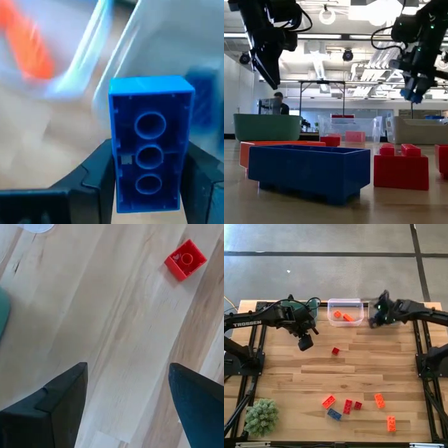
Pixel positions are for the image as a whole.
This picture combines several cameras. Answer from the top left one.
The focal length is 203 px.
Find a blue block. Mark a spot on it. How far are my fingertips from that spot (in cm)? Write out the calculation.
Where the fingertips would meet: pixel (144, 147), depth ≈ 10.9 cm
Blue block: pixel (150, 140), depth ≈ 8.4 cm
Forward = object depth − fingertip depth = 8.4 − 10.9 = -2.5 cm
Right of the fingertips ≈ 0.0 cm
Down from the fingertips ≈ -0.7 cm
Straight-line distance = √(forward² + right² + down²) = √((-2.5)² + 0.0² + (-0.7)²) = 2.6 cm
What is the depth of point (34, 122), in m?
0.250
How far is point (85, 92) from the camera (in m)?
0.254
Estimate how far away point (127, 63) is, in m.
0.226
